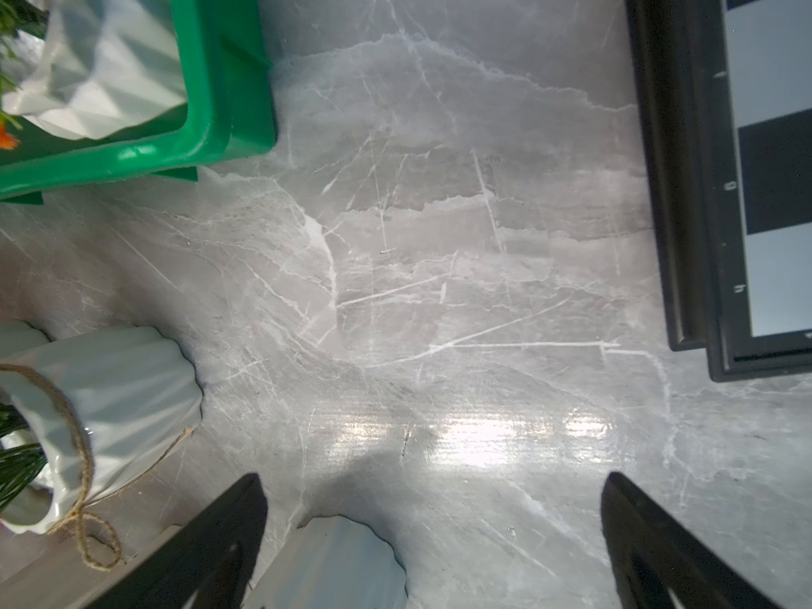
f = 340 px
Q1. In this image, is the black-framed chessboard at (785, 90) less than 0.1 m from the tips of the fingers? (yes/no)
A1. No

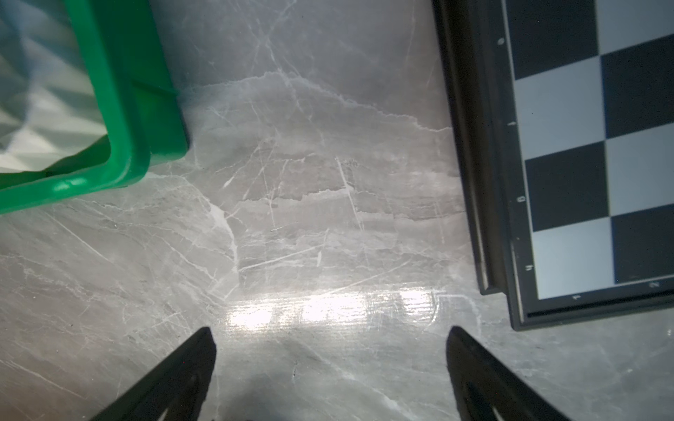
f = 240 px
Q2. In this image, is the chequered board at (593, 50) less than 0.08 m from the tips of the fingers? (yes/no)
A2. No

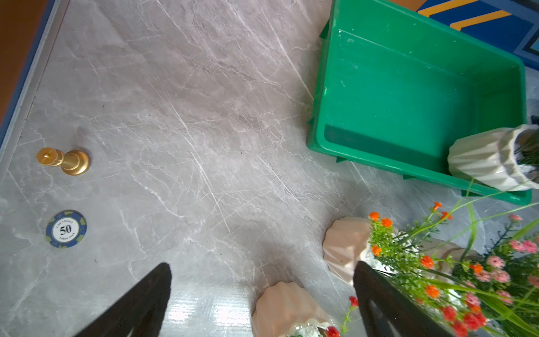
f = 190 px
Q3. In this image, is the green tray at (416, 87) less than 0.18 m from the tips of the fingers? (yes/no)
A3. No

